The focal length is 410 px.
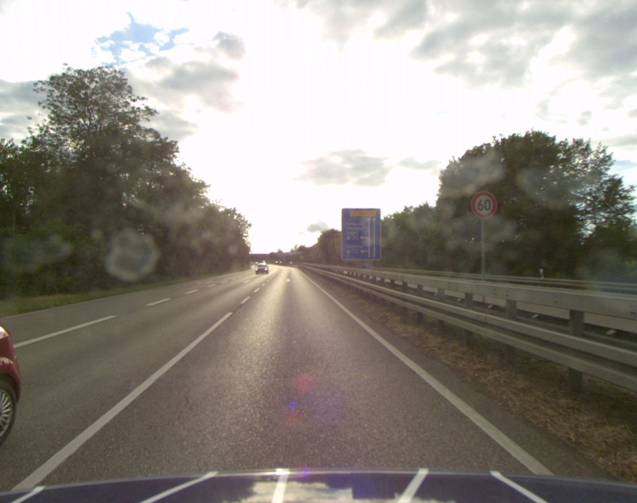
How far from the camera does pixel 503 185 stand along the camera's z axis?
33467 mm

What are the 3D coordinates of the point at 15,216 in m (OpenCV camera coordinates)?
(-35.15, -4.07, 44.76)

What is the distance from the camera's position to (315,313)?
12826mm

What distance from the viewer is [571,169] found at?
2850 cm

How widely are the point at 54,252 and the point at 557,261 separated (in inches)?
1334

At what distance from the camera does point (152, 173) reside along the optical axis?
117ft

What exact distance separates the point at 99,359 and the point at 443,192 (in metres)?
36.5

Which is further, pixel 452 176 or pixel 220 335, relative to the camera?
pixel 452 176

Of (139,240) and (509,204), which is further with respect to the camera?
(139,240)

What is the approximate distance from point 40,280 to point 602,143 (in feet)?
121

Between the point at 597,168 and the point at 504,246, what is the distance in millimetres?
8260

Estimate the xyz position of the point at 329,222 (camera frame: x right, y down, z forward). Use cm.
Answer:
(57, -181, 2596)

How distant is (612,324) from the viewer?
3858 millimetres

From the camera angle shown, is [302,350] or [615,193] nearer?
[302,350]

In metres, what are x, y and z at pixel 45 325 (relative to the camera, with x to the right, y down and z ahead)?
(-7.96, 2.16, 11.17)

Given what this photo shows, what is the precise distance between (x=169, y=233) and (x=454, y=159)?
27.3 meters

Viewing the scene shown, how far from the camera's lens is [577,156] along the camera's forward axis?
103ft

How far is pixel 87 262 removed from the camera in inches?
949

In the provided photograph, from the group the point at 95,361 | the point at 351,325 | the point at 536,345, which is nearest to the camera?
the point at 536,345

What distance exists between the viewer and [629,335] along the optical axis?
3650 mm

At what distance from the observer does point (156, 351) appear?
300 inches

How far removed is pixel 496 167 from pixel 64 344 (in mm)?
31473

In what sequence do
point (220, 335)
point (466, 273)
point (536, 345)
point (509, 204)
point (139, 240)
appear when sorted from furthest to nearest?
1. point (466, 273)
2. point (139, 240)
3. point (509, 204)
4. point (220, 335)
5. point (536, 345)
